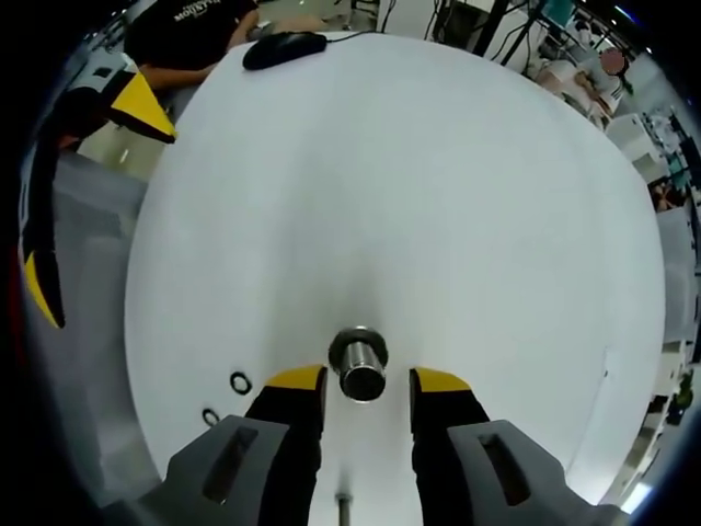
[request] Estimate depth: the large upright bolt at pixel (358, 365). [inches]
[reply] Approximately 3.5 inches.
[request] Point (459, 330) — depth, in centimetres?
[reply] Depth: 15.6 centimetres.
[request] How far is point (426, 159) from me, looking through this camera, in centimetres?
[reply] Maybe 17.5 centimetres.
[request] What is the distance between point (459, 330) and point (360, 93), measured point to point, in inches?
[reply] Straight line: 9.2 inches.
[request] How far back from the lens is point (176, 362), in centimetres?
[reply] Close to 14.2 centimetres.
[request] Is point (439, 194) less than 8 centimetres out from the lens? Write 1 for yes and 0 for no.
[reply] 0
